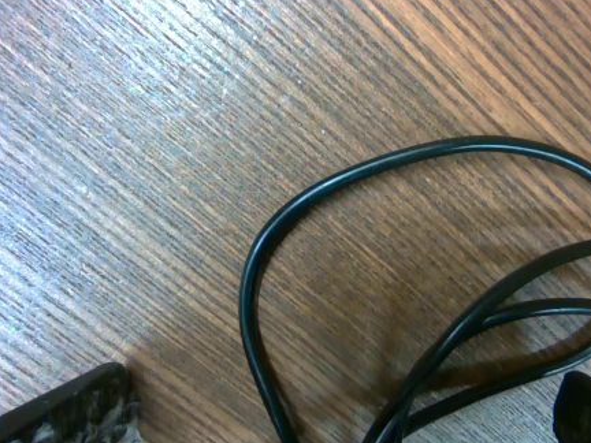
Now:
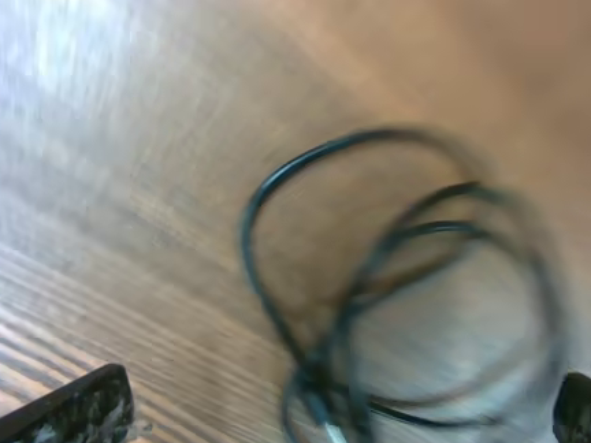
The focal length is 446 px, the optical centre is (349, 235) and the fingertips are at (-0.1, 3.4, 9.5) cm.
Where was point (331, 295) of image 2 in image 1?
[375, 384]
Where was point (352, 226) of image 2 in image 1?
[423, 284]
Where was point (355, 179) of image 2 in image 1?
[433, 213]
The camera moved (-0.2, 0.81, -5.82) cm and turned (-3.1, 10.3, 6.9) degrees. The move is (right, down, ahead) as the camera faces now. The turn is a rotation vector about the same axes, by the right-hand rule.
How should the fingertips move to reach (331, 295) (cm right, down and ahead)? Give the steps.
Same point in image 1: (375, 384)
Lens distortion: small
Without the rotation = (375, 384) rotated by (3.1, -10.3, -6.9) degrees = (311, 359)
Shift in y = 359 - 295 = 64 px
Pixels from centre = 359 - 235 = 124 px
Depth = (focal length * move down - pixels from centre * move ahead) / shift = (446 * 0.81 - 124 * (-5.82)) / 64 = (361.26 - (-721.68)) / 64 = 1082.94 / 64 = 16.9 cm
Right of the camera = (x - centre x) * depth / focal length = (331 - 349) * 16.9 / 446 = -0.7 cm
Down from the camera = (y - centre y) * depth / focal length = (295 - 235) * 16.9 / 446 = 2.3 cm
Offset = (right, down, depth) - fingertips = (-0.7, 2.3, 16.9) - (-0.1, 3.4, 9.5) = (-0.6, -1.1, 7.4) cm
Between the fingers? no
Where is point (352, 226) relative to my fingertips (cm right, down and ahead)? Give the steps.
Same point in image 1: (423, 284)
Lens distortion: small
Without the rotation = (423, 284) rotated by (3.1, -10.3, -6.9) degrees = (346, 255)
Shift in y = 255 - 226 = 29 px
Pixels from centre = 255 - 235 = 20 px
Depth = (focal length * move down - pixels from centre * move ahead) / shift = (446 * 0.81 - 20 * (-5.82)) / 29 = (361.26 - (-116.4)) / 29 = 477.66 / 29 = 16.5 cm
Right of the camera = (x - centre x) * depth / focal length = (352 - 349) * 16.5 / 446 = 0.1 cm
Down from the camera = (y - centre y) * depth / focal length = (226 - 235) * 16.5 / 446 = -0.3 cm
Offset = (right, down, depth) - fingertips = (0.1, -0.3, 16.5) - (-0.1, 3.4, 9.5) = (0.2, -3.7, 7.0) cm
Between the fingers? no
